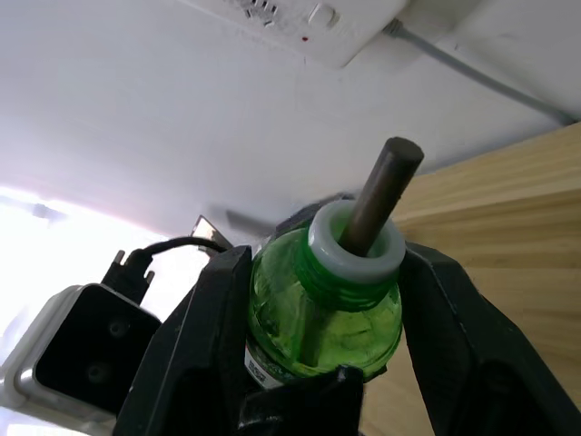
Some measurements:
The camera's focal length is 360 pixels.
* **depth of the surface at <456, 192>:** 0.34m
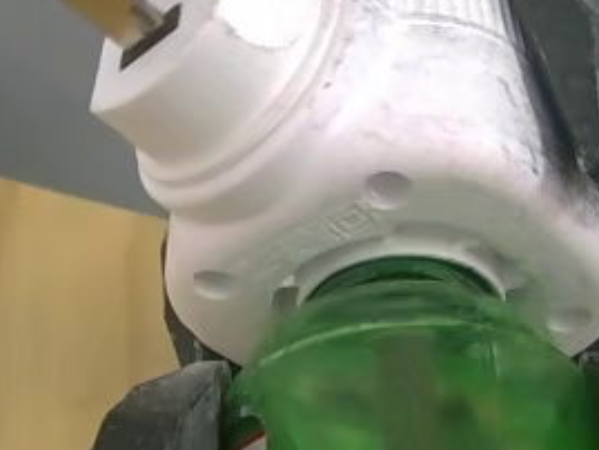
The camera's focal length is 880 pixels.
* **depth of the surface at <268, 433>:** 0.08m
